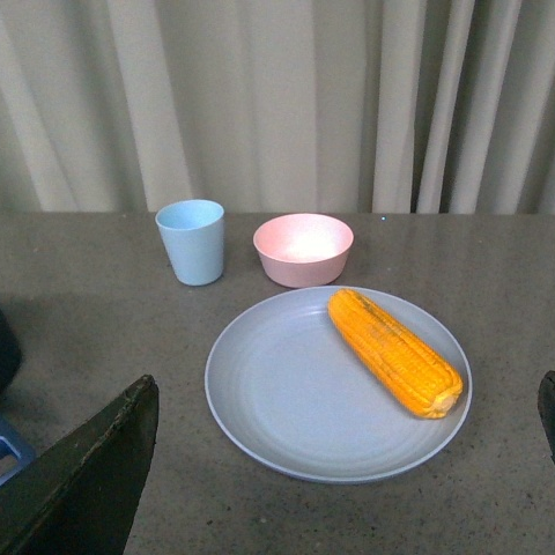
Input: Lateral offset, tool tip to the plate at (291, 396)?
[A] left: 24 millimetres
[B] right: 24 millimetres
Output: [A] left: 24 millimetres
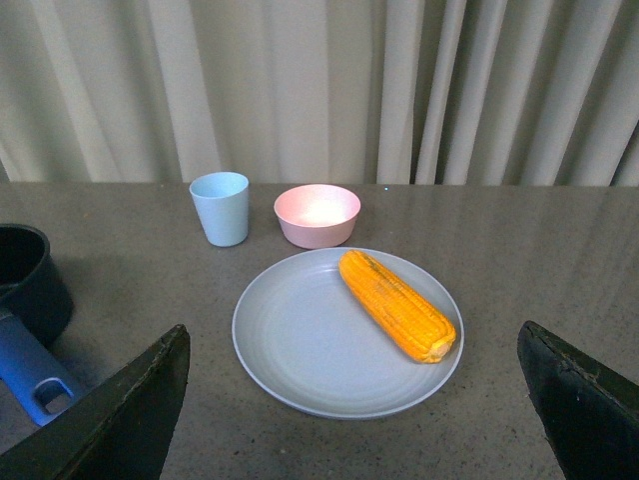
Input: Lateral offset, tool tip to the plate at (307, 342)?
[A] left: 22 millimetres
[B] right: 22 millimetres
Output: [A] left: 22 millimetres
